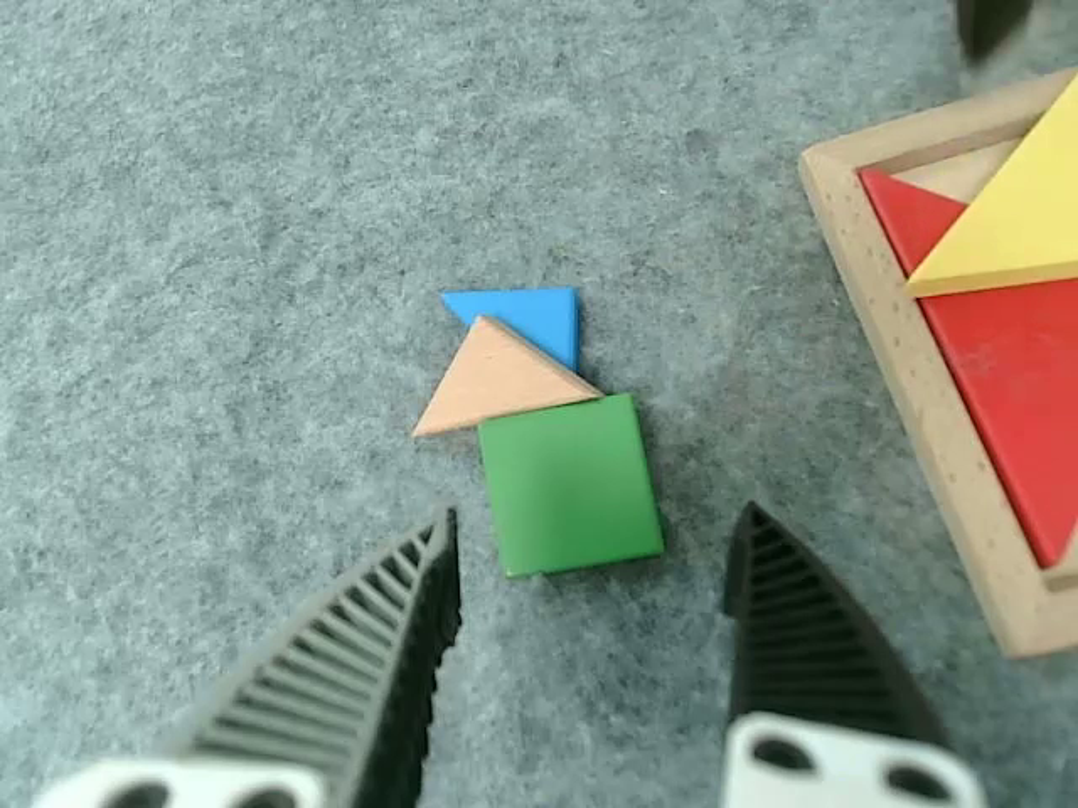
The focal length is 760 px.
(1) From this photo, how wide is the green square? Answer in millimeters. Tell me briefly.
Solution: The green square has a width of 32 mm.
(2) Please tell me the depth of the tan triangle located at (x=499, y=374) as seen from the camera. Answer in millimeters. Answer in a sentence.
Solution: The image puts the tan triangle located at (x=499, y=374) at a depth of 156 mm.
